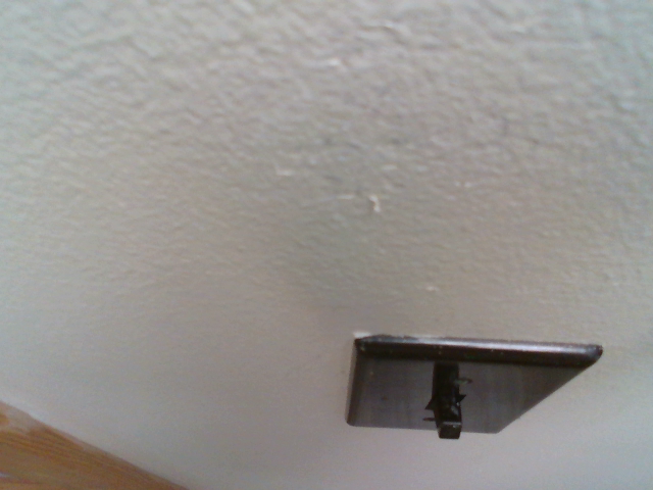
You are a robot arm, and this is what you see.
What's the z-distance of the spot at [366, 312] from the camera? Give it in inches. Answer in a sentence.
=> The range from the camera to the spot at [366, 312] is 6.2 inches.
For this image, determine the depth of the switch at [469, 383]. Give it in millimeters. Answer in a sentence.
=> In this image, the depth of the switch at [469, 383] is roughly 192 millimeters.
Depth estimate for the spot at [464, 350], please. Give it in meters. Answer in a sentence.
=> From where the picture was taken, the spot at [464, 350] is about 0.171 meters away.
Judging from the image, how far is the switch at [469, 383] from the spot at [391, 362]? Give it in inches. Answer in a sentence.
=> A straight line from the switch at [469, 383] to the spot at [391, 362] would be 1.2 inches long.
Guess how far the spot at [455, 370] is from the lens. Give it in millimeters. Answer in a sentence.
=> In camera coordinates, the spot at [455, 370] has a depth of 181 millimeters.
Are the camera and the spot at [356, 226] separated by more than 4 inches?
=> Yes.
